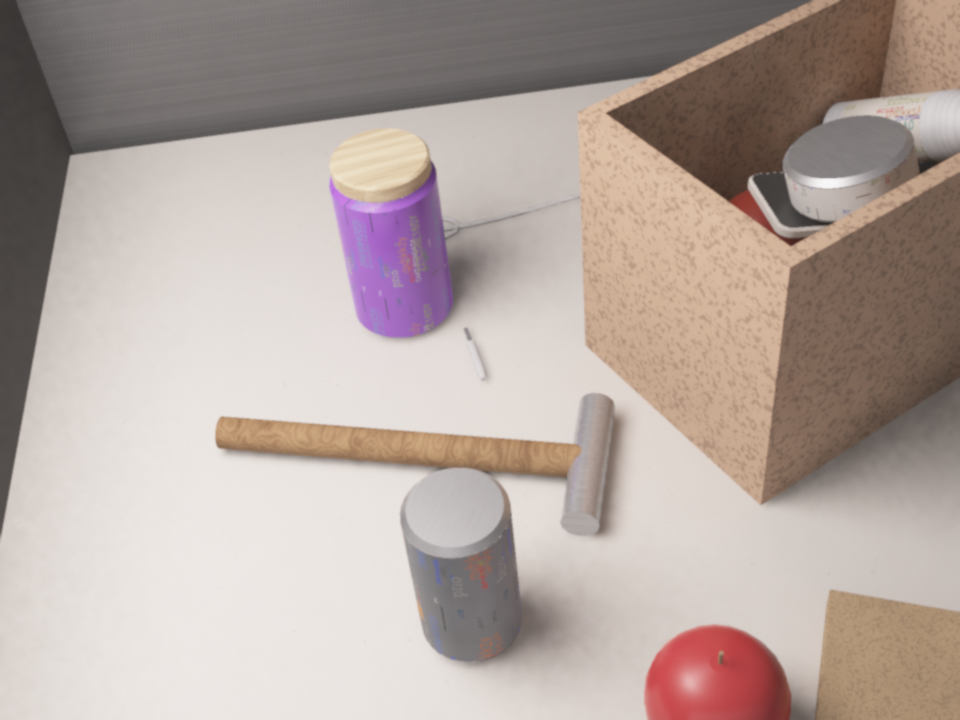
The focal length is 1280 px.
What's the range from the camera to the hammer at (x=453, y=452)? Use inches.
35.9
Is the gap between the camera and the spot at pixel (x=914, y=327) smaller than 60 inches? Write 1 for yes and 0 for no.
1
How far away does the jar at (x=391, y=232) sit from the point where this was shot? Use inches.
37.2
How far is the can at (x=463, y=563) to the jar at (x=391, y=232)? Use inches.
11.9
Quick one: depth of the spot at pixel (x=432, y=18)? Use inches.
47.3
